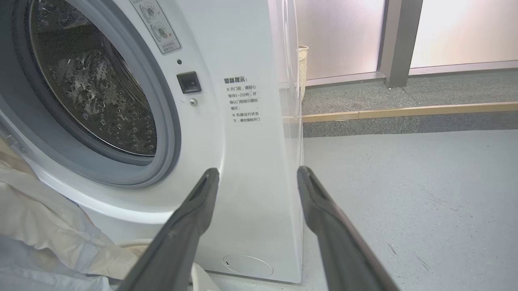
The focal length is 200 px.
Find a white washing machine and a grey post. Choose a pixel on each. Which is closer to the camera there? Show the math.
White washing machine: pixel (170, 53), depth ≈ 20.4 cm
Grey post: pixel (403, 10), depth ≈ 79.5 cm
Depths: 20.4 < 79.5
Closer to the camera: white washing machine
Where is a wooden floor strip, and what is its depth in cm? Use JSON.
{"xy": [457, 109], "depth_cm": 74.9}
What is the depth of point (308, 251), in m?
0.519
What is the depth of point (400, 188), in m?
0.637
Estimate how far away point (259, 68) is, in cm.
17.9
